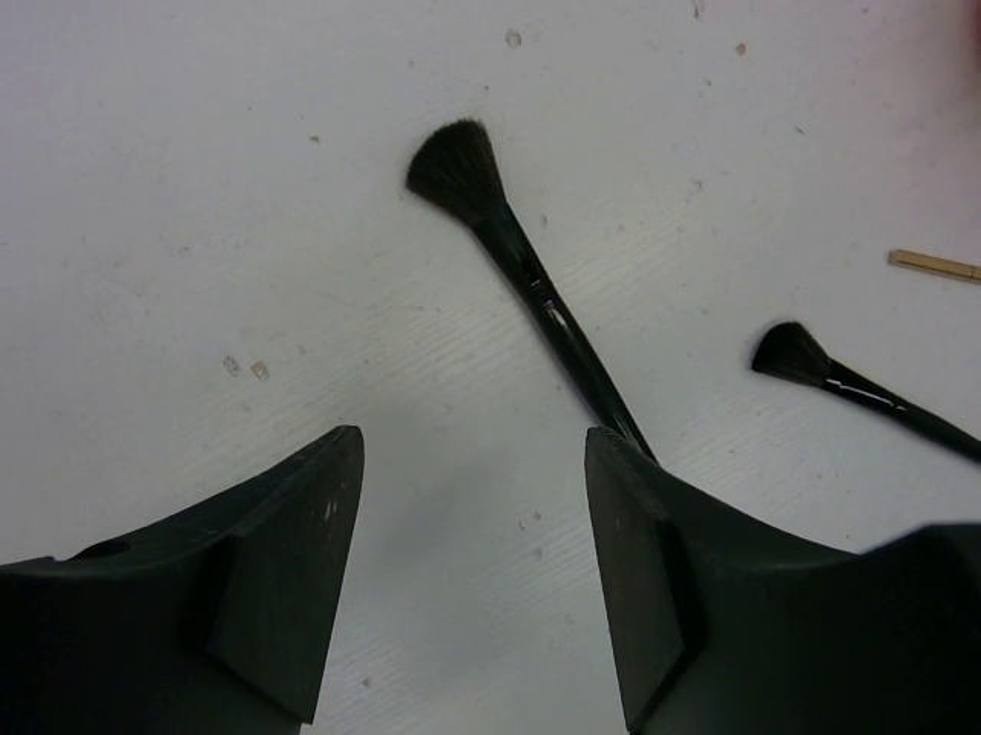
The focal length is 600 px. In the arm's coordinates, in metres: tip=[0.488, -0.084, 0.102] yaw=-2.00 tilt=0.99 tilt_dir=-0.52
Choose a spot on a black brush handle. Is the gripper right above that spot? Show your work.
Black brush handle: pixel (501, 236)
Going straight down, the gripper lands at: (448, 439)
Gap right in the picture ≈ 0.022 m
Gap up in the picture ≈ 0.082 m
Picture right, in the arm's axes = (cos(yaw), sin(yaw)) = (cos(-2.00), sin(-2.00)) = (-0.416, -0.909)
Picture up, in the arm's axes = (-sin(yaw), cos(yaw)) = (0.909, -0.416)
Move = gap right · picture right + gap up · picture up = 0.022 · (-0.416, -0.909) + 0.082 · (0.909, -0.416) = (0.065, -0.054) m
Goal = tip + move = (0.488, -0.084) + (0.065, -0.054) = (0.553, -0.138) m
Length of the move = √(0.065² + (-0.054)²) = 0.085 m
Lined up (within 0.02 m)? 0.085 ≥ 0.02, so no
